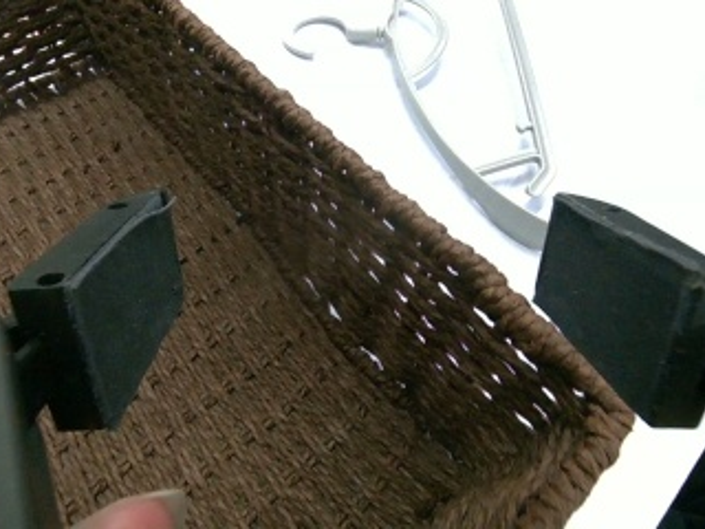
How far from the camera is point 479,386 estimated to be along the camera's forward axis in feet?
0.555

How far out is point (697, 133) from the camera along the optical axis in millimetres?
380

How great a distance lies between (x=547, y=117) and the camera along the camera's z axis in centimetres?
37.0

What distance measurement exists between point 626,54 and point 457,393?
39.5 cm

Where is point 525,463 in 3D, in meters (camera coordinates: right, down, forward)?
(0.053, 0.061, 0.148)

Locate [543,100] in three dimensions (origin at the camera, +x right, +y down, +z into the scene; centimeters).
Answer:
(14.9, -12.9, 38.1)

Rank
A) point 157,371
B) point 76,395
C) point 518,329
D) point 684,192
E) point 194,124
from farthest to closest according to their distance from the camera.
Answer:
point 684,192 > point 194,124 > point 157,371 > point 518,329 > point 76,395

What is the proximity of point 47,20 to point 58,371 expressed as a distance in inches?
12.91

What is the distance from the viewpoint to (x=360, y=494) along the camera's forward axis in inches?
8.26

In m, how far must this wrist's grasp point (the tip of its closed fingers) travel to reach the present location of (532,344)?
0.059

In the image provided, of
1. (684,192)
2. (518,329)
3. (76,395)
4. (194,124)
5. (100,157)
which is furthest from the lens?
(684,192)

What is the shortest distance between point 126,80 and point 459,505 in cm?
32.3

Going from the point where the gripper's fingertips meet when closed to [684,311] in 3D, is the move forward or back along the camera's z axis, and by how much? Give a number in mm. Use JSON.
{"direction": "back", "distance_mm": 36}

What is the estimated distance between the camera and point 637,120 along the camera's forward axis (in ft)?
1.248

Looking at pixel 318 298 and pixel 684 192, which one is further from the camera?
pixel 684 192

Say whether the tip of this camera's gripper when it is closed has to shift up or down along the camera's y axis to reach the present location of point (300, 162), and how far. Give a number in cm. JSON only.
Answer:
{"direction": "up", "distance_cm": 3.5}

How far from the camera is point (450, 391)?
18.6 centimetres

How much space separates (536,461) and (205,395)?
0.151 metres

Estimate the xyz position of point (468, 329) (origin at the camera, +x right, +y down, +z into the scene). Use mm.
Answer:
(37, 21, 155)

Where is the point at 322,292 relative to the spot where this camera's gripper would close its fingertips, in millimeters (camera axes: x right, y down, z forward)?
(-16, 19, 136)

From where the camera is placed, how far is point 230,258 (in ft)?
0.875

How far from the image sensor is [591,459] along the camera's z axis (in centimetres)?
11.3

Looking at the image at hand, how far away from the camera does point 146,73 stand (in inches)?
10.77

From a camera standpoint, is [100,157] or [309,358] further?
[100,157]

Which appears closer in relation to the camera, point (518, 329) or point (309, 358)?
point (518, 329)

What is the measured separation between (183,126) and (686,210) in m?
0.333

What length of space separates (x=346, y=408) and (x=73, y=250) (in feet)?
0.573
